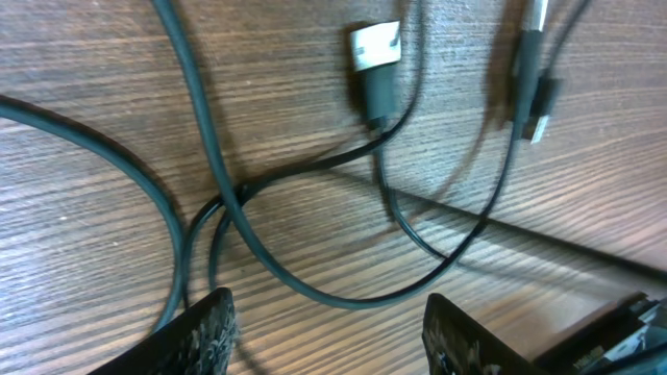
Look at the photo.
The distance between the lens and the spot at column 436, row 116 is 0.139 m.
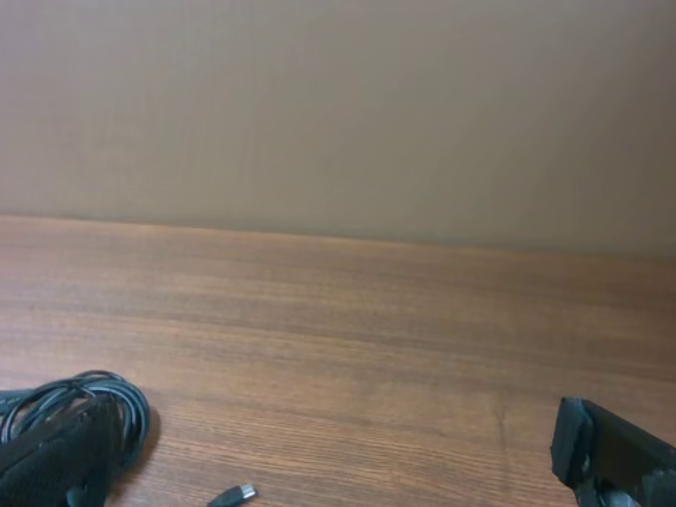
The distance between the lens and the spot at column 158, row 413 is 0.345 m.
